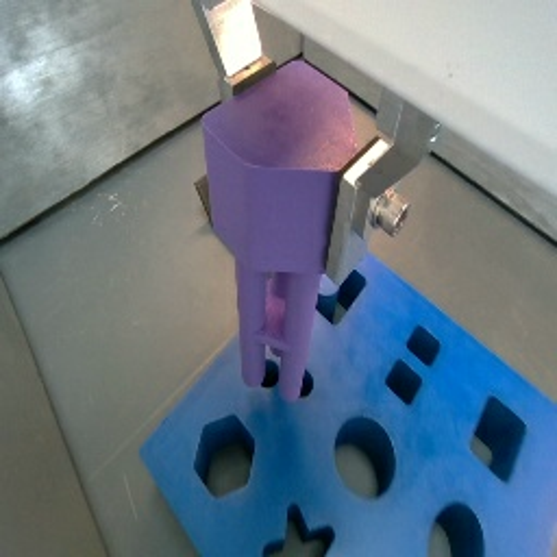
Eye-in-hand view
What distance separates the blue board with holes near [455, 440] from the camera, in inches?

9.5 inches

